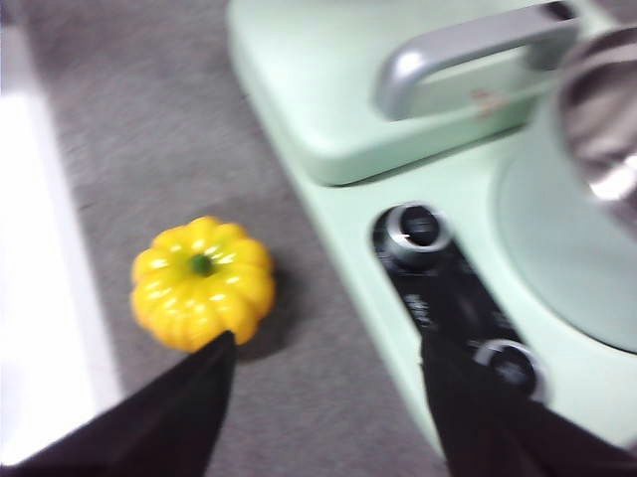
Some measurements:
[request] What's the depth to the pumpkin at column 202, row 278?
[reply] ~9.9 inches
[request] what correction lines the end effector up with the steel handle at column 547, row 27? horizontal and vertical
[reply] right by 4.9 inches, then up by 3.6 inches
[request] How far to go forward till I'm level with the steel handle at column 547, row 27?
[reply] ~6.9 inches
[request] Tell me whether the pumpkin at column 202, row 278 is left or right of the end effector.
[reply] left
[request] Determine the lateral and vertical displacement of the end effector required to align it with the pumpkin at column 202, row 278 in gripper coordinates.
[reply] left by 2.7 inches, then down by 1.6 inches
